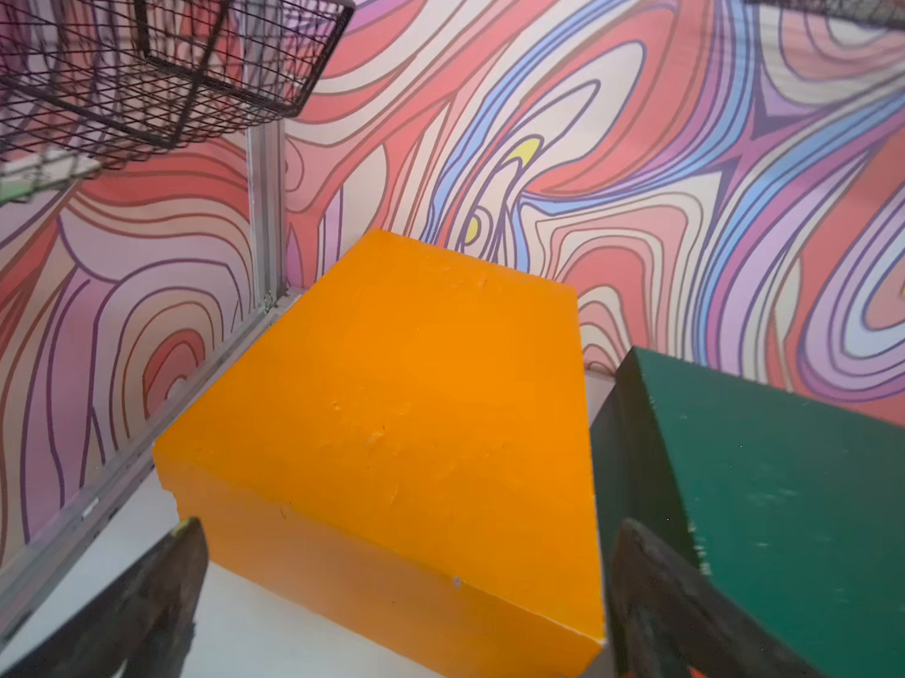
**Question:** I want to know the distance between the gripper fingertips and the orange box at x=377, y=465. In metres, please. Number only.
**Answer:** 0.149

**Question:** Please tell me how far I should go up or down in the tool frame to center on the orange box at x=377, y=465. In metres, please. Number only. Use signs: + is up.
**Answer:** -0.095

